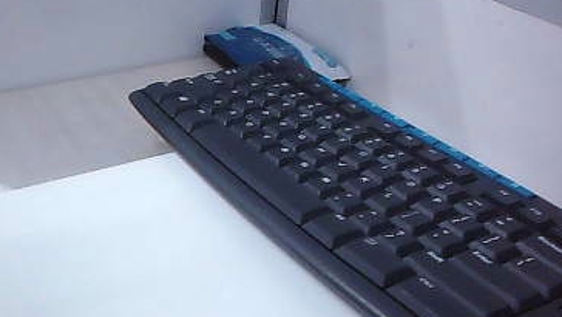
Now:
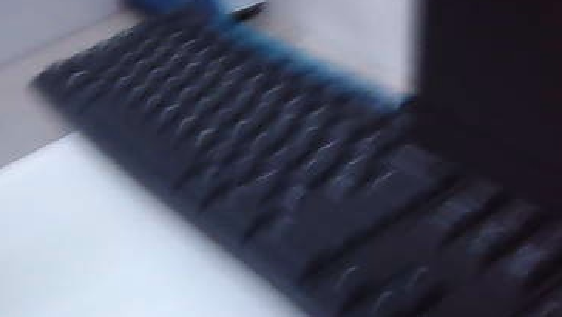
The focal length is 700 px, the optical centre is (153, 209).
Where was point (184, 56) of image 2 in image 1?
[294, 106]
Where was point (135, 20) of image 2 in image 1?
[218, 66]
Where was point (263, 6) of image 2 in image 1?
[349, 82]
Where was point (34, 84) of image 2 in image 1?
[135, 98]
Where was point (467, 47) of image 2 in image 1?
out of view
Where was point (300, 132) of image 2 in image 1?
[426, 200]
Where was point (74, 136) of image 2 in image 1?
[172, 158]
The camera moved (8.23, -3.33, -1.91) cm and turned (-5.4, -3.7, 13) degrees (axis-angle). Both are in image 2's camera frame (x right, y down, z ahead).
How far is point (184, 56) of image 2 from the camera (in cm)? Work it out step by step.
Same point in image 1: (294, 106)
Lens distortion: small
Corrected for the turn = (294, 106) rotated by (5.4, 3.7, -13) degrees = (309, 0)
Parallax in x = 309 - 184 = 125 px
Pixels from centre = 309 - 153 = 156 px
Depth = (focal length * move right - pixels from centre * move ahead) / parallax = (700 * 8.23 - 156 * (-1.91)) / 125 = (5761 - (-297.96)) / 125 = 6058.96 / 125 = 48.5 cm
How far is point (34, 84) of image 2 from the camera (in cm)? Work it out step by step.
Same point in image 1: (135, 98)
Lens distortion: small
Corrected for the turn = (135, 98) rotated by (5.4, 3.7, -13) degrees = (147, 32)
Parallax in x = 147 - 34 = 113 px
Pixels from centre = 147 - 153 = -6 px
Depth = (focal length * move right - pixels from centre * move ahead) / parallax = (700 * 8.23 - (-6) * (-1.91)) / 113 = (5761 - 11.46) / 113 = 5749.54 / 113 = 50.9 cm
